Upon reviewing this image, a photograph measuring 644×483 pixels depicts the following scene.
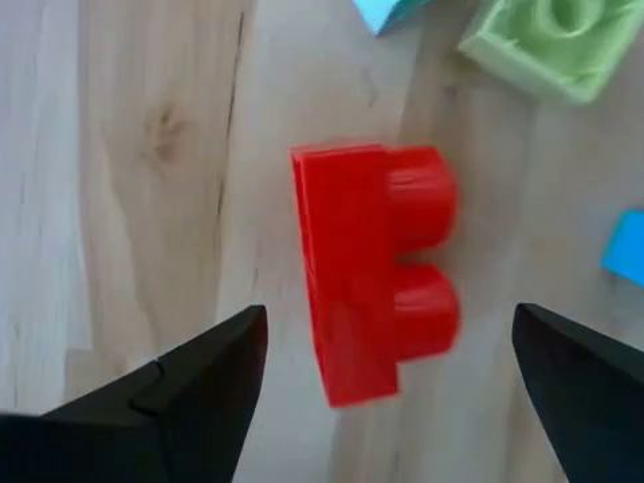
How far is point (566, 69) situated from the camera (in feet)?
0.315

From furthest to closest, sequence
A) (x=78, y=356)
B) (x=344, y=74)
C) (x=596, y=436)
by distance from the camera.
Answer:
(x=78, y=356) > (x=344, y=74) > (x=596, y=436)

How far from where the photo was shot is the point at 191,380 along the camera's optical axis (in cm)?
6.9

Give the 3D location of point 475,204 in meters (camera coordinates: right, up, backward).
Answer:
(0.046, 0.011, -0.127)

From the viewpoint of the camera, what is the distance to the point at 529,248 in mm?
131

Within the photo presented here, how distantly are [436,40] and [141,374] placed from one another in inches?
4.15

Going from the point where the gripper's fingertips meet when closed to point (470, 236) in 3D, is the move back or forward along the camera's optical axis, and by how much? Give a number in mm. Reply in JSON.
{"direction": "forward", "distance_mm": 21}

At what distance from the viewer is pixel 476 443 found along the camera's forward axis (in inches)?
5.93

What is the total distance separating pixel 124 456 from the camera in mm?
53

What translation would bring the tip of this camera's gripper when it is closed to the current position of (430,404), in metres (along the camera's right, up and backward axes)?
(0.019, -0.036, -0.038)

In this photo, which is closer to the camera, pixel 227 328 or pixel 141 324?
pixel 227 328

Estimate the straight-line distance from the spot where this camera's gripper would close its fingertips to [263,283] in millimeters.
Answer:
45

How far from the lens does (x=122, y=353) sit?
5.50 inches

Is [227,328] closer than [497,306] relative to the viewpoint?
Yes

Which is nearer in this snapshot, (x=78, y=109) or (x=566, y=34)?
(x=566, y=34)

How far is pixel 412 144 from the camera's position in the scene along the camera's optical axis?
4.81 inches

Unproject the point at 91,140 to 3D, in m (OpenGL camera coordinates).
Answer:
(-0.062, 0.027, -0.122)

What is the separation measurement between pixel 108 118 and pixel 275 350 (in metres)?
0.082

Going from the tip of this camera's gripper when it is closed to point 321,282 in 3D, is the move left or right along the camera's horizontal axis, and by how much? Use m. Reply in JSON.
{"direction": "left", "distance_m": 0.019}

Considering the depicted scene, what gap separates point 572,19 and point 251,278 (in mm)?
107

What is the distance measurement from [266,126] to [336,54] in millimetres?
27

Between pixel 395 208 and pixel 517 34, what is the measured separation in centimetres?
4.9

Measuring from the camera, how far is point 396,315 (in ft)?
0.348

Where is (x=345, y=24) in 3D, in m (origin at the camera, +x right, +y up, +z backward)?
(0.006, 0.057, -0.114)

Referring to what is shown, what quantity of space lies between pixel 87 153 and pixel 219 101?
39 mm

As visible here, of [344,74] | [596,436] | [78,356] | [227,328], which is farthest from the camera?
[78,356]

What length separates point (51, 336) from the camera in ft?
0.453
